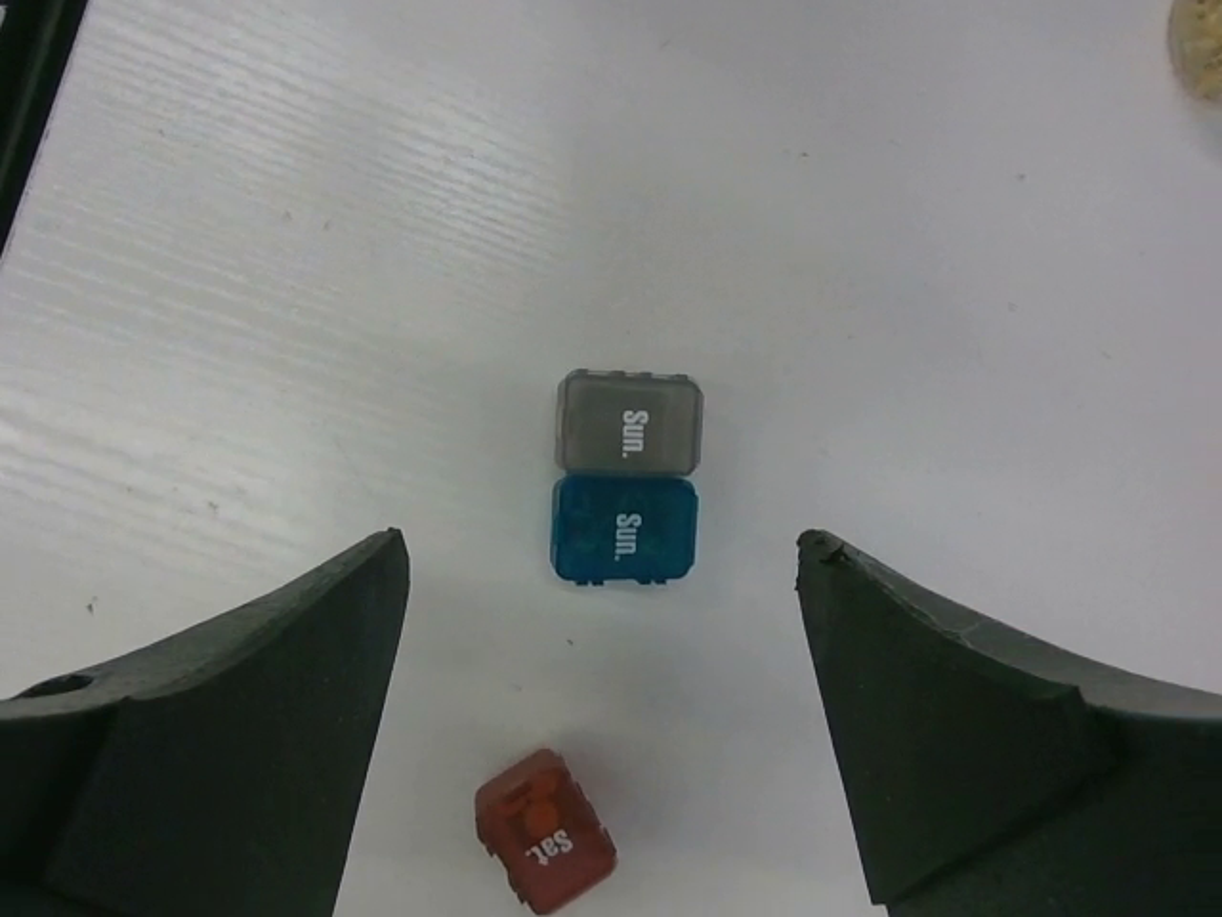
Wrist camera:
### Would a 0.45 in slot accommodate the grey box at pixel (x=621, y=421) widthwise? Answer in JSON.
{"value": false}

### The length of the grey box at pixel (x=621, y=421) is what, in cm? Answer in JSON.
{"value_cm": 4.0}

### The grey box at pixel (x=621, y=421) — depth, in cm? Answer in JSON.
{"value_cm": 20.0}

